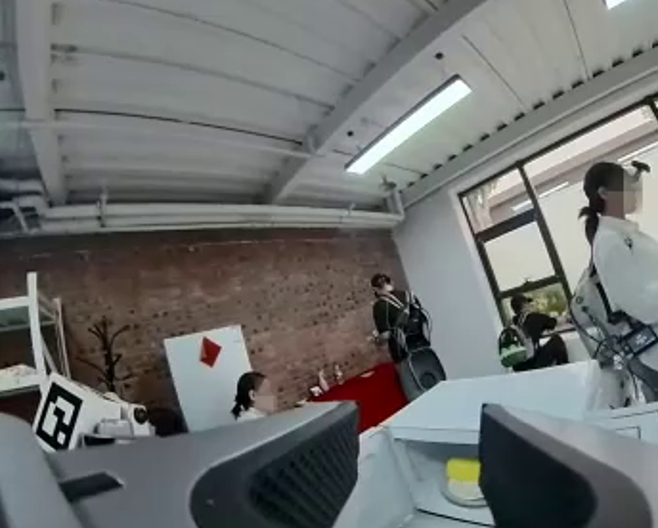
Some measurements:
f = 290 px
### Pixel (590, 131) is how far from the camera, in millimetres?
2166 millimetres

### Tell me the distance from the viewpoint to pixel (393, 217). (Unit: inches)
150.4 inches

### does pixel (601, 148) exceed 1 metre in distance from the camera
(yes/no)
Yes

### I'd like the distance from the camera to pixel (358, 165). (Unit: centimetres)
237.9 centimetres

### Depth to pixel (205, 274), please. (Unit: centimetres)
276.1 centimetres

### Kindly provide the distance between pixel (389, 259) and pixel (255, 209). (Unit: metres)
2.072 metres

